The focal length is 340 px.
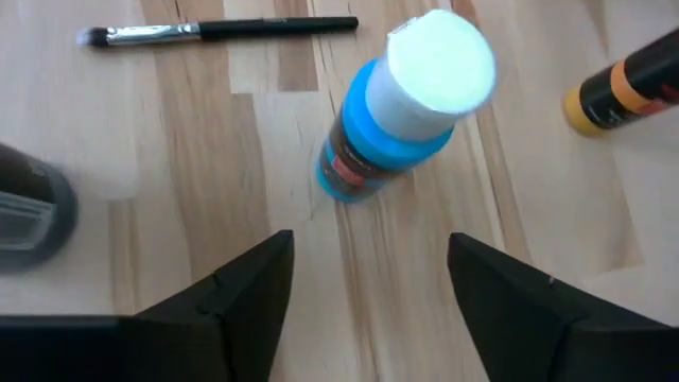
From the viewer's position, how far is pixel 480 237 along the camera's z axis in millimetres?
183

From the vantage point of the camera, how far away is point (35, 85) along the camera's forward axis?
0.15m

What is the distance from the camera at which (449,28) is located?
8.1cm

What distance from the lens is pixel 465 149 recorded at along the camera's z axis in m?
0.19

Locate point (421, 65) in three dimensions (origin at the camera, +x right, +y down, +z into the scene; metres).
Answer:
(0.018, -0.030, 0.079)

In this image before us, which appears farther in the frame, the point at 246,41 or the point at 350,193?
the point at 246,41

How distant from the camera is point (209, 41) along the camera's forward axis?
17.5 centimetres

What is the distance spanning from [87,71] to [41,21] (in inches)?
1.25

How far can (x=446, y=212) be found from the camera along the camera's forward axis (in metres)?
0.18

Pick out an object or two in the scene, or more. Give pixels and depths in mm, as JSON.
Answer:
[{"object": "white cap", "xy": [408, 111], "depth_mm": 83}]

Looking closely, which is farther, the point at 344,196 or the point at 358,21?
the point at 358,21

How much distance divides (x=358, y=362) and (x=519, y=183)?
131mm

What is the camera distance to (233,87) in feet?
0.57

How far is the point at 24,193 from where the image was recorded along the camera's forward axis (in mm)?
126

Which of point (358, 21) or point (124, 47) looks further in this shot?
point (358, 21)

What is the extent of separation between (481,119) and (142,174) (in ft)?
0.59

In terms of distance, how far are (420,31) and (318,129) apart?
0.10 meters

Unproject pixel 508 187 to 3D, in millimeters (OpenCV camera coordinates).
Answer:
(94, -4, 193)
